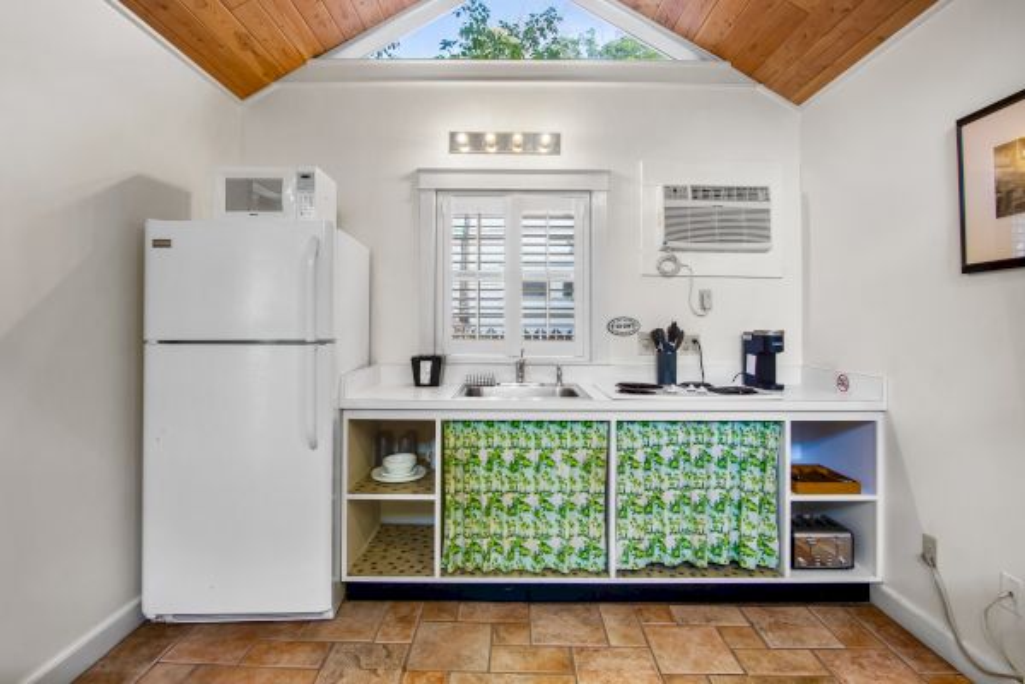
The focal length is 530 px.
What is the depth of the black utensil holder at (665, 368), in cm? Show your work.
Endpoints: (666, 350), (666, 385)
Actual size ≈ 18.2 cm
Size in the image = 385 - 350 = 35 px
Depth = focal length · actual size / size in the image = 530 · 18.2 / 35 = 275.6 cm
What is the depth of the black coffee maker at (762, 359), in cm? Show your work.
Endpoints: (762, 330), (762, 389)
Actual size ≈ 29.9 cm
Size in the image = 389 - 330 = 59 px
Depth = focal length · actual size / size in the image = 530 · 29.9 / 59 = 268.6 cm
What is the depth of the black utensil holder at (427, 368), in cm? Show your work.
Endpoints: (411, 369), (443, 369)
Actual size ≈ 16.5 cm
Size in the image = 443 - 411 = 32 px
Depth = focal length · actual size / size in the image = 530 · 16.5 / 32 = 273.3 cm
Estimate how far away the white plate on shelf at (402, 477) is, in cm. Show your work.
Endpoints: (370, 475), (427, 473)
Actual size ≈ 26.1 cm
Size in the image = √((427 - 370)² + (475 - 473)²) = 57 px
Depth = focal length · actual size / size in the image = 530 · 26.1 / 57 = 242.7 cm
